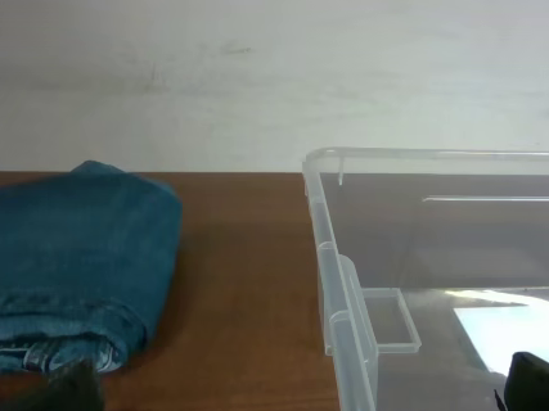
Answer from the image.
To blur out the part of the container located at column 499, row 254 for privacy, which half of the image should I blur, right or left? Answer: right
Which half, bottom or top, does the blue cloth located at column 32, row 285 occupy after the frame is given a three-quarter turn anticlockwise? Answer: top
